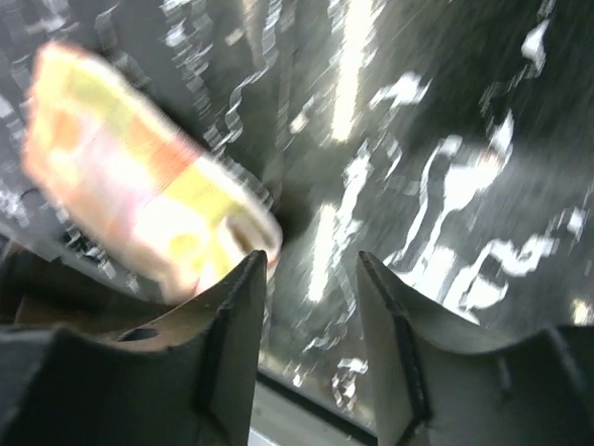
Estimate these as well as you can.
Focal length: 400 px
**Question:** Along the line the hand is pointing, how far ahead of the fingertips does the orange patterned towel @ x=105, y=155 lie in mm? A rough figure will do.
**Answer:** 112 millimeters

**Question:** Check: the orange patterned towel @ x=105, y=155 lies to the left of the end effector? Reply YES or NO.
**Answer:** YES

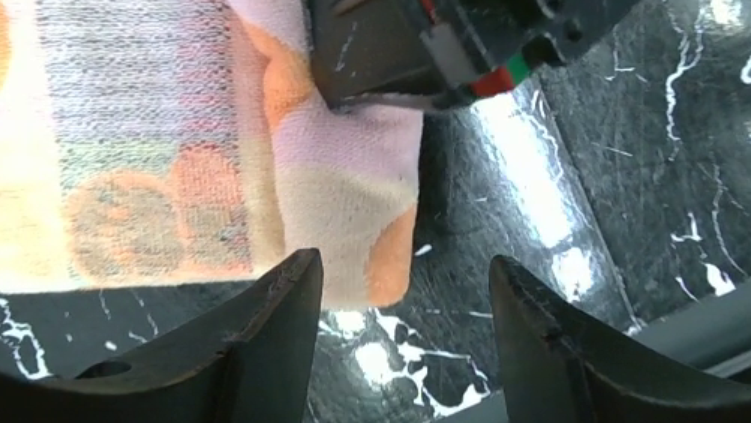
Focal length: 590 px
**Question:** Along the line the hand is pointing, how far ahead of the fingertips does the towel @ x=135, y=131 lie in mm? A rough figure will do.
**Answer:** 48 millimeters

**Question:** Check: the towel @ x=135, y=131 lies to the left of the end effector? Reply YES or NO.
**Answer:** YES

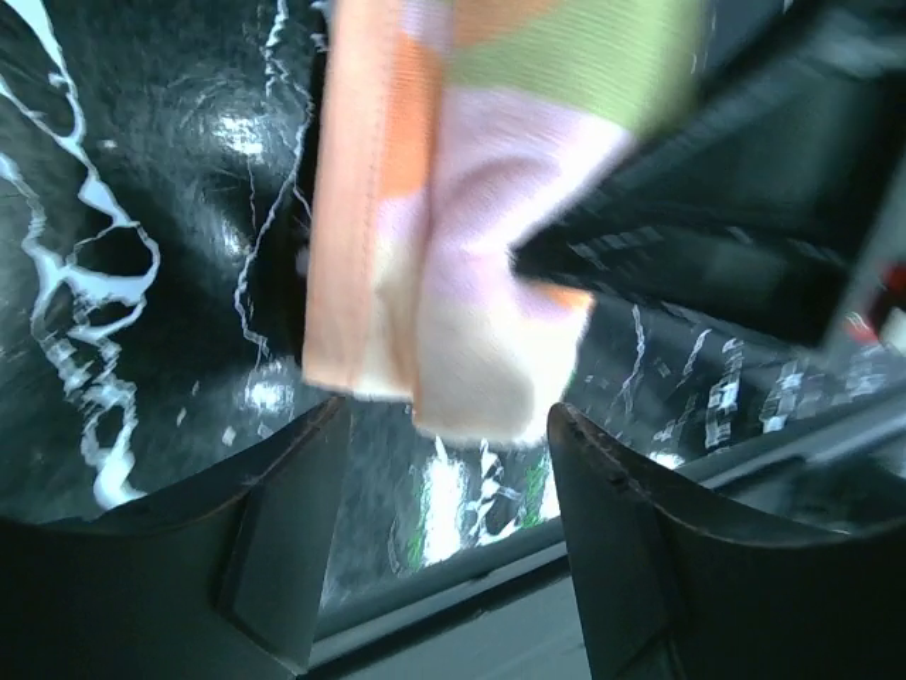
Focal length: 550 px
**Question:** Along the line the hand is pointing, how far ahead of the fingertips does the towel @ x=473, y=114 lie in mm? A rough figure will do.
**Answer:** 42 millimeters

